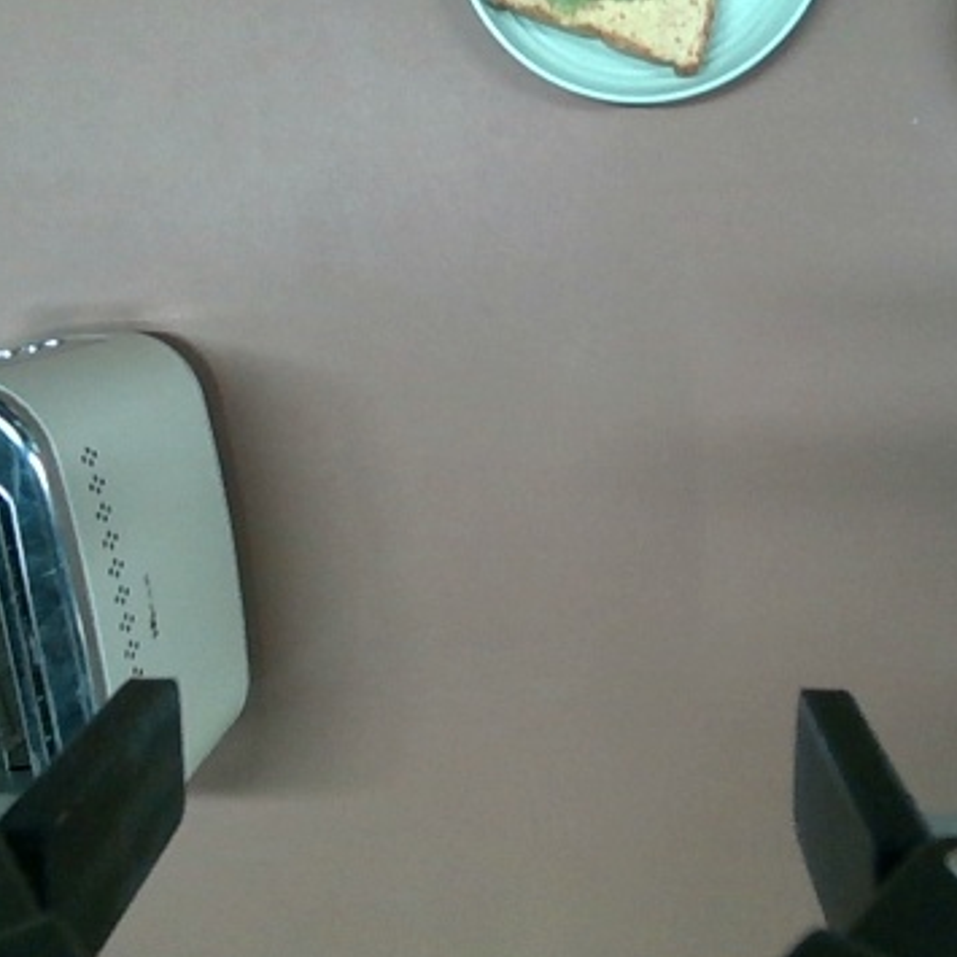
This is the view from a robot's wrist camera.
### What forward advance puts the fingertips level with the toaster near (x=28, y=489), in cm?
~27.5 cm.

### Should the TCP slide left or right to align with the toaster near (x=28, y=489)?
Left.

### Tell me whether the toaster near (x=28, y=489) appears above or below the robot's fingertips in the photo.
Above.

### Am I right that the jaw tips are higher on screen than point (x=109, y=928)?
Yes.

